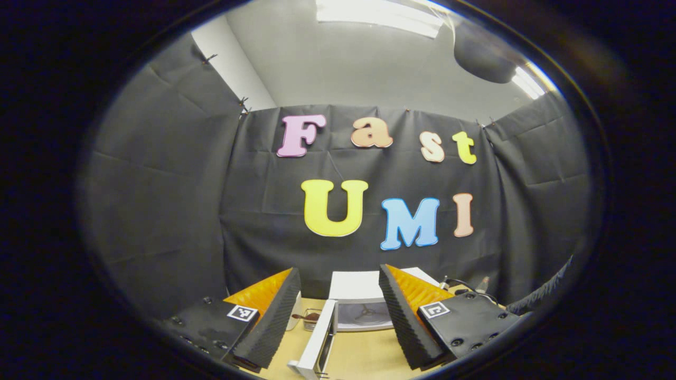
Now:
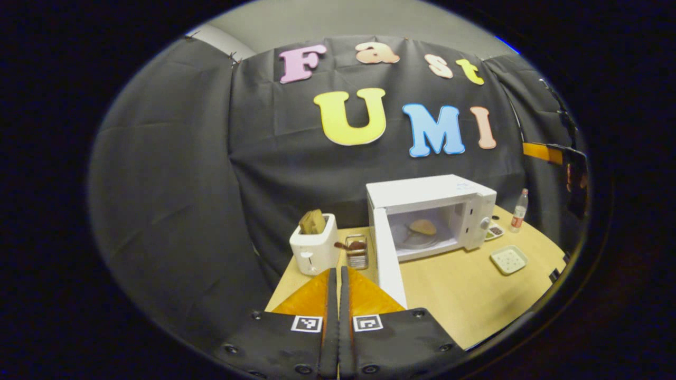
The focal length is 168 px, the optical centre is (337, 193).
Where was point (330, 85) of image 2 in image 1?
[320, 169]
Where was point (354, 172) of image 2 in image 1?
[326, 258]
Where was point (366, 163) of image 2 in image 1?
[339, 252]
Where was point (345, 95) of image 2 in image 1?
[330, 185]
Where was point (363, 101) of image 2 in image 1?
[345, 194]
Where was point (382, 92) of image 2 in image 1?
[365, 185]
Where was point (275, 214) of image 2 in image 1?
[251, 275]
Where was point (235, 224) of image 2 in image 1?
[214, 275]
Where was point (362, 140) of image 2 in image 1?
[337, 233]
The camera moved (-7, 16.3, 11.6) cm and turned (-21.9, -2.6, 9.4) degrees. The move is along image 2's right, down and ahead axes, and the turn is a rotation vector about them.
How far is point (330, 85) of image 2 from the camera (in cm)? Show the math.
Match in image 1: (320, 169)
Lens distortion: too large to triangulate
Depth ≈ 70.1 cm
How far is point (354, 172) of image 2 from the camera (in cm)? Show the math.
Match in image 1: (326, 258)
Lens distortion: too large to triangulate
Depth ≈ 77.7 cm
